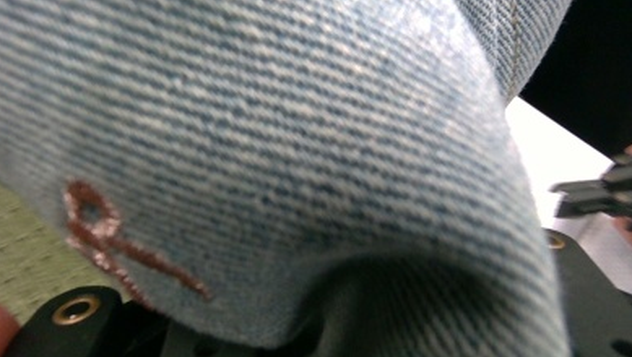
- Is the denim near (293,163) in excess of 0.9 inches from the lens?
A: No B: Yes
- B
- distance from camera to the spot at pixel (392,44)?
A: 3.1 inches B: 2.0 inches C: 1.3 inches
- B
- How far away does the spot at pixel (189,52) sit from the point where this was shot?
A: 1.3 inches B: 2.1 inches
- B
